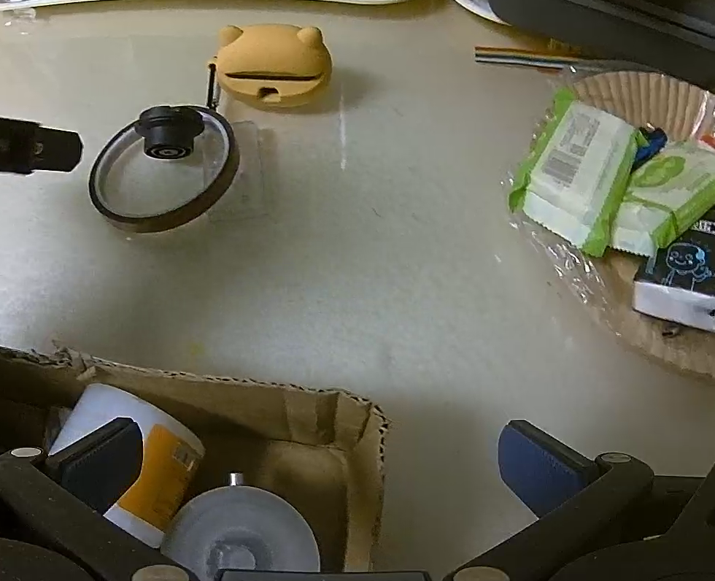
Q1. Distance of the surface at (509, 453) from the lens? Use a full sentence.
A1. The surface at (509, 453) sits 129mm from the camera.

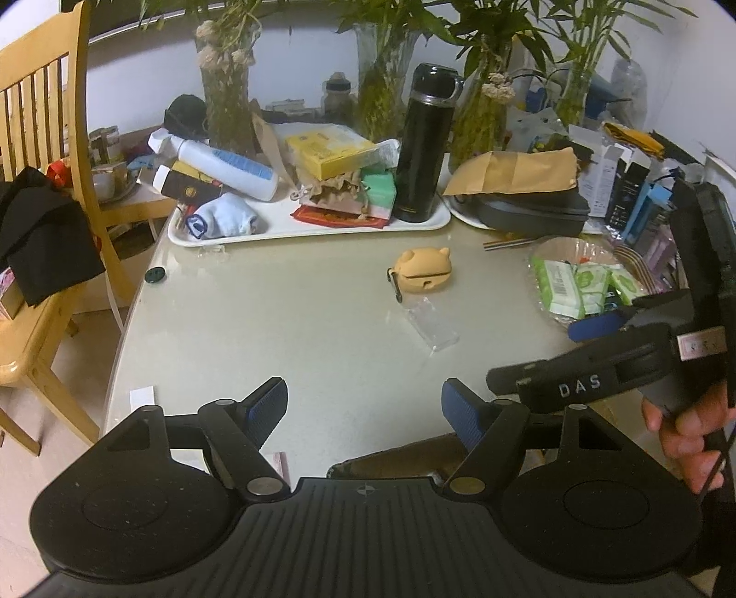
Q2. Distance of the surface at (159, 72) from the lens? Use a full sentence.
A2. The surface at (159, 72) sits 723mm from the camera.

